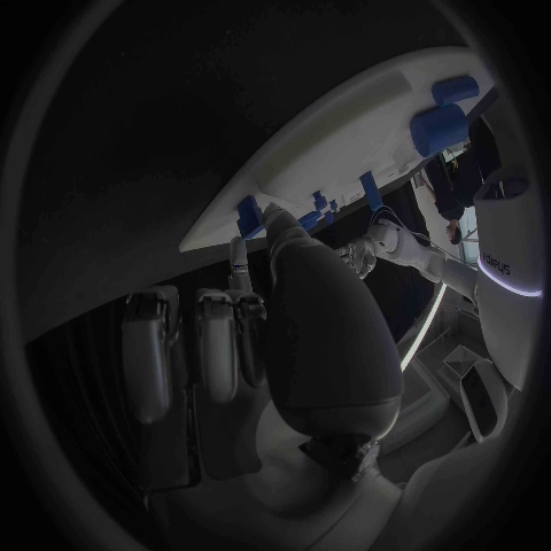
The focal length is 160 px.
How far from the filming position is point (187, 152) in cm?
6.2

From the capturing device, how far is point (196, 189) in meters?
0.09

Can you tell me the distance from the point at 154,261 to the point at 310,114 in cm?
18.7

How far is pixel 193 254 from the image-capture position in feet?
0.66

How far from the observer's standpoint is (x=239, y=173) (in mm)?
94

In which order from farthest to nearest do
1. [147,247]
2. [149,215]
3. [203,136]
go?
1. [147,247]
2. [149,215]
3. [203,136]

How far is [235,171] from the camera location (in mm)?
97

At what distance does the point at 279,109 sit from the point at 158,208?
0.09m

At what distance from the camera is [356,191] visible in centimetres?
24.2

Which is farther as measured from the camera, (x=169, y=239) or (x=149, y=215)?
(x=169, y=239)

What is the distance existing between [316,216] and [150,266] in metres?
0.29

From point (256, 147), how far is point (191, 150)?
0.04 metres

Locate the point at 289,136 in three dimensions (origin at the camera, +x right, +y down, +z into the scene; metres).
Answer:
(0.010, -0.064, 0.074)

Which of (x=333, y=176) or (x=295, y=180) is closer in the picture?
(x=295, y=180)

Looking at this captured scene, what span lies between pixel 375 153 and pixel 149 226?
0.637 feet

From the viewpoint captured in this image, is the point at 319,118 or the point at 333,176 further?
the point at 333,176

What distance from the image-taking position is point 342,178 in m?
0.14

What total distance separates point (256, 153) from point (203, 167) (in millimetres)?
34

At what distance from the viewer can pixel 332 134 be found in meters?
0.07

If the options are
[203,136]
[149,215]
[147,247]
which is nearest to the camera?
[203,136]

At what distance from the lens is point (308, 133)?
0.231 ft

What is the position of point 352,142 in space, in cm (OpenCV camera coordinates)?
(5.2, -6.8, 7.7)

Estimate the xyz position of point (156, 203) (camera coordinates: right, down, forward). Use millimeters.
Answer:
(-75, -37, 79)
